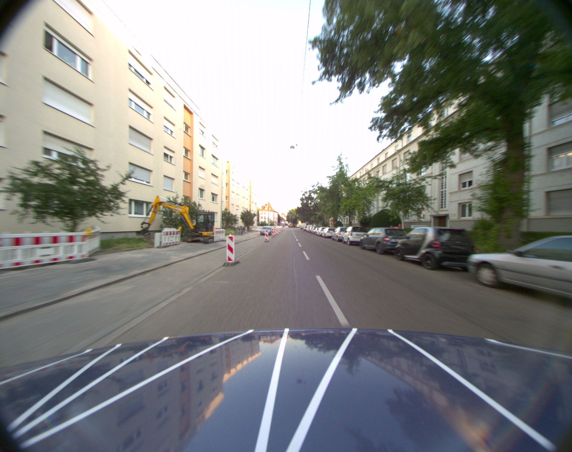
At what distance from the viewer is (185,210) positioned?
15298 mm

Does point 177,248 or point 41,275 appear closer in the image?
point 41,275

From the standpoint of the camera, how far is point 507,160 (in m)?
8.69

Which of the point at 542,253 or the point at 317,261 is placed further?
the point at 317,261

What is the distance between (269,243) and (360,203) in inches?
644

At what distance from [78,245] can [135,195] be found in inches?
393

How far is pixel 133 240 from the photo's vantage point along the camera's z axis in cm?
1424

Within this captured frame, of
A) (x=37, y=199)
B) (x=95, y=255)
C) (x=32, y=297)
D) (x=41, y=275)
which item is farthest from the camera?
(x=95, y=255)

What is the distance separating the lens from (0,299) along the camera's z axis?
4279 mm

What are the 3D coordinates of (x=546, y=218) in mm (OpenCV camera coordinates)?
(17916, -702, 13877)

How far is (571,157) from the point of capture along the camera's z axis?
12.9 m

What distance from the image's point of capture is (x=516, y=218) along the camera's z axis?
8658mm

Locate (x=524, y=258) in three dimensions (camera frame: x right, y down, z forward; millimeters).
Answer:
(5039, 634, 4269)

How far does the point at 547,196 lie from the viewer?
14010mm

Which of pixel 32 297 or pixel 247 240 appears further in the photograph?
pixel 247 240

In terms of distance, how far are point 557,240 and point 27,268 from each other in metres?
18.7

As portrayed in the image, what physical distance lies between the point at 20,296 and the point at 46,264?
2.90 meters

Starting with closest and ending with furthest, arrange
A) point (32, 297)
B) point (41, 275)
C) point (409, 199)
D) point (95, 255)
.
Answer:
1. point (32, 297)
2. point (41, 275)
3. point (95, 255)
4. point (409, 199)

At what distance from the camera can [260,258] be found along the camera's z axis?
10.4 metres

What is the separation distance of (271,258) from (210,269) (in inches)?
134

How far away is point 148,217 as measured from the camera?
682 inches

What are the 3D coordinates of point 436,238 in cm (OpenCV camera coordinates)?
(517, 35, 695)

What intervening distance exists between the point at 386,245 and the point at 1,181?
703 inches
